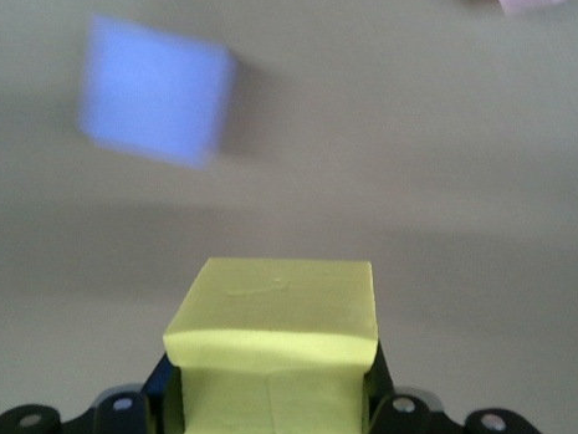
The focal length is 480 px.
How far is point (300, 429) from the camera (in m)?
0.136
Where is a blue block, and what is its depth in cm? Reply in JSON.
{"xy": [157, 86], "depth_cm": 24.4}
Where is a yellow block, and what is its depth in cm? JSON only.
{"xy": [270, 340], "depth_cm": 13.2}
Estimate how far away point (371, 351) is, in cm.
13.1
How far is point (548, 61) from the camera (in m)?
0.303
